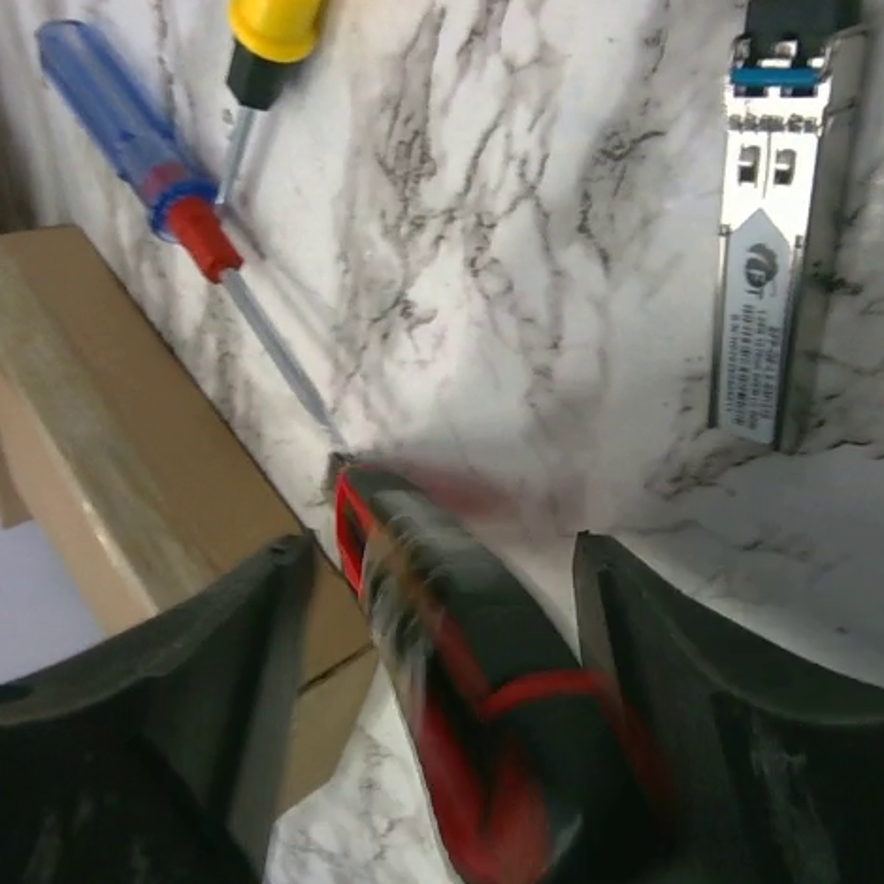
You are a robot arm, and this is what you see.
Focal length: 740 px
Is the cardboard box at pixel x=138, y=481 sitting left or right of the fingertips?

left

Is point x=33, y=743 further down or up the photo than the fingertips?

down

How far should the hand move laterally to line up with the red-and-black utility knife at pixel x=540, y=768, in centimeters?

1.4 cm right

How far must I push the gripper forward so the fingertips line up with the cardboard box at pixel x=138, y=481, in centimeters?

9.2 cm

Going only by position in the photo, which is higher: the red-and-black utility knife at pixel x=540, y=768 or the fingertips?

the fingertips

